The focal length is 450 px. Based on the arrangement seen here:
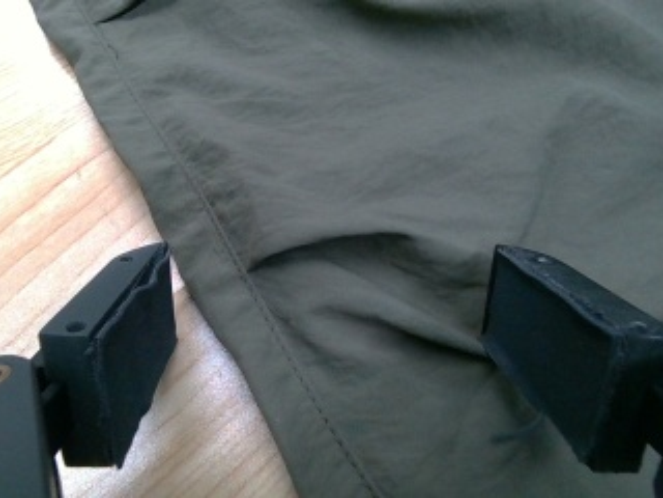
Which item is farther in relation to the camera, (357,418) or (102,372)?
(357,418)

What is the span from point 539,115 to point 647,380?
92mm

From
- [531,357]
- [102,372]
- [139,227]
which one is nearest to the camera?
[102,372]

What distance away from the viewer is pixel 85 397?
0.199 ft

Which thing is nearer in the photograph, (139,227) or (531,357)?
(531,357)

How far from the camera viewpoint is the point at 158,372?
3.27 inches

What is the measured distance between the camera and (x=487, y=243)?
10.4 cm

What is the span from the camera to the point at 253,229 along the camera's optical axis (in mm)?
103

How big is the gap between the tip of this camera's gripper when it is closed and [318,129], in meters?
0.044

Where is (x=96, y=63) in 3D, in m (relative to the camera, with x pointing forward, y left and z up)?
(0.130, 0.071, 0.056)

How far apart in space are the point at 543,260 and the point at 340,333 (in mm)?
41

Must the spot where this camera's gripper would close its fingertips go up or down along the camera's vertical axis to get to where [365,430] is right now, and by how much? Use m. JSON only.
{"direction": "down", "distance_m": 0.026}

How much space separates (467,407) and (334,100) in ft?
0.294

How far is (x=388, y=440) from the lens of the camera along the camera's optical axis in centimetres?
8.5

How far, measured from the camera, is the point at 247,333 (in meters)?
0.102

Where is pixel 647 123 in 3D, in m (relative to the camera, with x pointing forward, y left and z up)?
(0.127, -0.084, 0.033)

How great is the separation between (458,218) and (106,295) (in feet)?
0.251

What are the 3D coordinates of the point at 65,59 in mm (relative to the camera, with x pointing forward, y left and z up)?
(134, 84, 60)

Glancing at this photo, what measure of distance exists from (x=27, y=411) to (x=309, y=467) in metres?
0.051

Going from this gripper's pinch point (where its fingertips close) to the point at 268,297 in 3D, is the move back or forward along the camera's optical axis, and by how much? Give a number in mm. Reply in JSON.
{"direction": "back", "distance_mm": 19}

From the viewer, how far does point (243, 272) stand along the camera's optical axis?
0.347 ft

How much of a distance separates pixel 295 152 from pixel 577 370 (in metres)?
0.083

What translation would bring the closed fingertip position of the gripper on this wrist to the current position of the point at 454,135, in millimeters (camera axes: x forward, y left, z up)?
(17, -35, 39)

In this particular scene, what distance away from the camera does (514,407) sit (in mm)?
91

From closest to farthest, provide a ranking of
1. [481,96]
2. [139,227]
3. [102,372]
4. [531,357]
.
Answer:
1. [102,372]
2. [531,357]
3. [139,227]
4. [481,96]

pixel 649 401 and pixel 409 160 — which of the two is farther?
pixel 409 160

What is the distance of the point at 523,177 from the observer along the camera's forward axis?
0.116m
